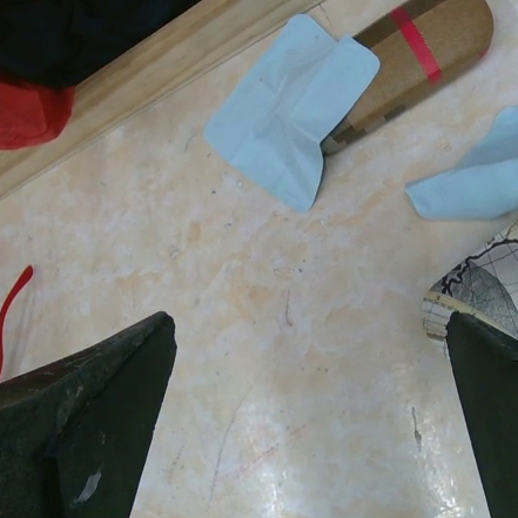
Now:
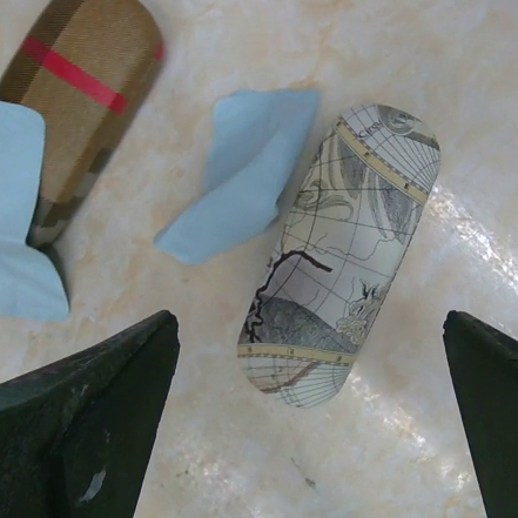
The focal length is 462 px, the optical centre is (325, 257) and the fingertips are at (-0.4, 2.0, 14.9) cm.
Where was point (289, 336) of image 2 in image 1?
[478, 302]
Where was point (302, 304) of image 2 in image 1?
[502, 283]
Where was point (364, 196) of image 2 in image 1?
out of view
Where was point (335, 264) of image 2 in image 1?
out of view
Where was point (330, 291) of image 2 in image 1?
out of view
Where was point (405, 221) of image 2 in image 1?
out of view
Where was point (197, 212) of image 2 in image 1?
[454, 177]
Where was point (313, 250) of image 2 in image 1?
out of view
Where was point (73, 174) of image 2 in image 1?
[375, 112]
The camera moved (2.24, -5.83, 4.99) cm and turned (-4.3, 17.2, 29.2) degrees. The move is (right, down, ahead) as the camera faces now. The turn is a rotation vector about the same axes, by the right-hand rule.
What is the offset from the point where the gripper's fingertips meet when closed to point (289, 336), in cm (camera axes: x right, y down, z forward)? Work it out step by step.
Same point in image 1: (478, 302)
Lens distortion: small
Without the rotation = (478, 302) rotated by (4.3, -17.2, -29.2) degrees = (333, 225)
Parallax in y = 225 - 336 = -111 px
Pixels from centre = 225 - 257 = -32 px
Depth = (focal length * move down - pixels from centre * move ahead) / parallax = (462 * (-5.83) - (-32) * 4.99) / (-111) = (-2693.46 - (-159.68)) / (-111) = -2533.78 / (-111) = 22.8 cm
Right of the camera = (x - centre x) * depth / focal length = (289 - 325) * 22.8 / 462 = -1.8 cm
Down from the camera = (y - centre y) * depth / focal length = (336 - 257) * 22.8 / 462 = 3.9 cm
From the fingertips = (right, down, depth) - fingertips = (-1.8, 3.9, 22.8) - (-0.4, 2.0, 14.9) = (-1.4, 1.9, 7.9) cm
Would closing now pinch that exact spot? no
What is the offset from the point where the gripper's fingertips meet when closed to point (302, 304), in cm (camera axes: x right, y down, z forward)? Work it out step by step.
Same point in image 1: (502, 283)
Lens distortion: small
Without the rotation = (502, 283) rotated by (4.3, -17.2, -29.2) degrees = (344, 198)
Parallax in y = 198 - 304 = -106 px
Pixels from centre = 198 - 257 = -59 px
Depth = (focal length * move down - pixels from centre * move ahead) / parallax = (462 * (-5.83) - (-59) * 4.99) / (-106) = (-2693.46 - (-294.41)) / (-106) = -2399.05 / (-106) = 22.6 cm
Right of the camera = (x - centre x) * depth / focal length = (302 - 325) * 22.6 / 462 = -1.1 cm
Down from the camera = (y - centre y) * depth / focal length = (304 - 257) * 22.6 / 462 = 2.3 cm
From the fingertips = (right, down, depth) - fingertips = (-1.1, 2.3, 22.6) - (-0.4, 2.0, 14.9) = (-0.7, 0.3, 7.7) cm
Would closing now pinch that exact spot? no
